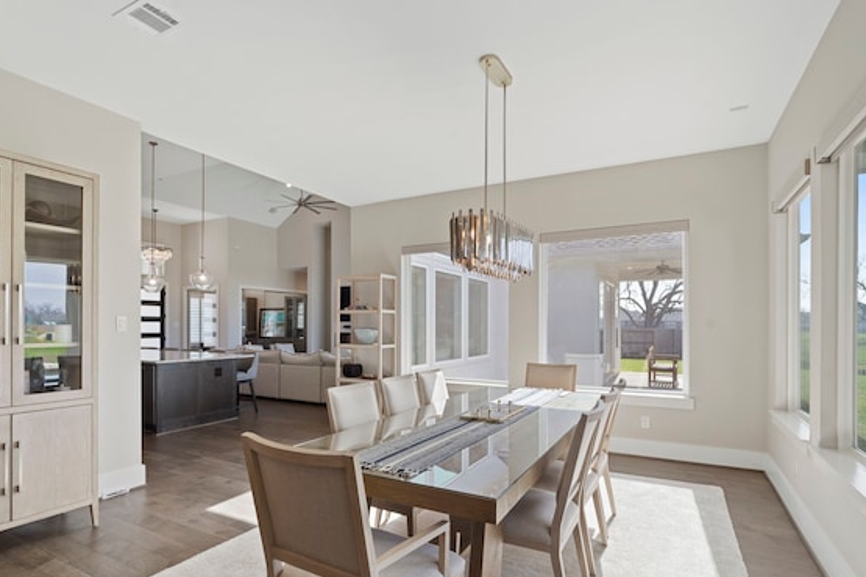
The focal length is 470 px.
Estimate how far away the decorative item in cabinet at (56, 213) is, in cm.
279.7
